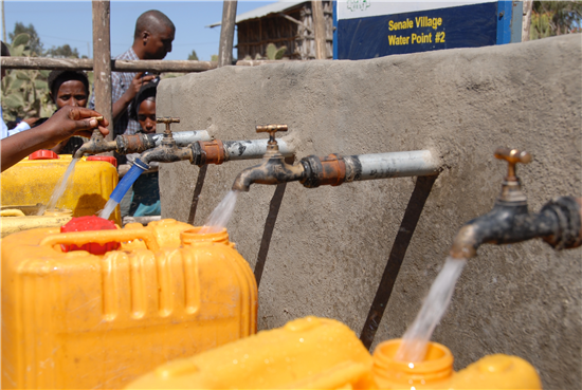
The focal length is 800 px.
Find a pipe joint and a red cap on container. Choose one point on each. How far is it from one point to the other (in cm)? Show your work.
Pipe joint: pixel (324, 170), depth ≈ 86.1 cm
Red cap on container: pixel (87, 227), depth ≈ 93.9 cm
Offset across the image ≈ 28.3 cm
Depth offset = 93.9 - 86.1 = 7.8 cm
Straight-line distance = sqrt(offset across the image^2 + depth offset^2) = sqrt(28.3^2 + 7.8^2) = 29.4 cm
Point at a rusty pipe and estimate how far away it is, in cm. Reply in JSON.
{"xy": [367, 167], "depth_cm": 87.7}
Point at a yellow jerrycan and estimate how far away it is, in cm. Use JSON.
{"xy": [329, 365], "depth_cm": 70.3}
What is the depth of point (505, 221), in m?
0.697
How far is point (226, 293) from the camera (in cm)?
84.5
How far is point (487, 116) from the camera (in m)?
0.845
